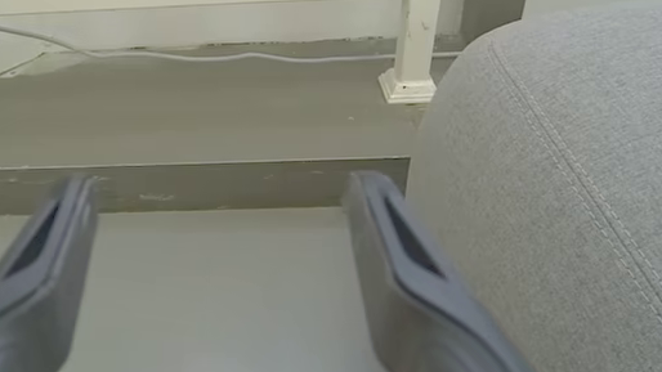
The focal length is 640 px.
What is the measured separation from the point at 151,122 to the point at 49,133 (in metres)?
0.142

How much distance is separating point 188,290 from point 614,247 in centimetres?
48.1

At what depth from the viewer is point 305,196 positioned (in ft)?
2.668

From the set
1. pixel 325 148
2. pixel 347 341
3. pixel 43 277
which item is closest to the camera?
pixel 43 277

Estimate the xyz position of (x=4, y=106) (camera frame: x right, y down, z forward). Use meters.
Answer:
(-0.480, -0.116, 0.857)

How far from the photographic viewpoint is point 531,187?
1.257ft

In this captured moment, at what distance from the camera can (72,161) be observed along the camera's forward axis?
754mm

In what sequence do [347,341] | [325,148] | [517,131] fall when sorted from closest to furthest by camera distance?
[517,131] < [347,341] < [325,148]

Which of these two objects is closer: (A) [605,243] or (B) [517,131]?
(A) [605,243]

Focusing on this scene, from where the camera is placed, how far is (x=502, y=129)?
0.426 m

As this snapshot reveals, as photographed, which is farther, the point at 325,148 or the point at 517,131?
the point at 325,148

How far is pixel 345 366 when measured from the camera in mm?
639

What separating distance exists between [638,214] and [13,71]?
0.985m

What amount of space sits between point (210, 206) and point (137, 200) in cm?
9.5

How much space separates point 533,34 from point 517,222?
0.531 feet

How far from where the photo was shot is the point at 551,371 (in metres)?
0.330

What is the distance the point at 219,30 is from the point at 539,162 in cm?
76.5

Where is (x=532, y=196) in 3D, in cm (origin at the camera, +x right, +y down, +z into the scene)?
(10.8, 0.5, 37.9)

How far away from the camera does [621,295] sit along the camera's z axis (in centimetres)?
31.2

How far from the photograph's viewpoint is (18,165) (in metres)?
0.746

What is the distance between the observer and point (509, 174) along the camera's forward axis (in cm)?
40.2

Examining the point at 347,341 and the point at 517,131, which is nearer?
the point at 517,131

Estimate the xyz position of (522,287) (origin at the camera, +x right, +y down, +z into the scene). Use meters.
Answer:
(0.098, 0.053, 0.364)
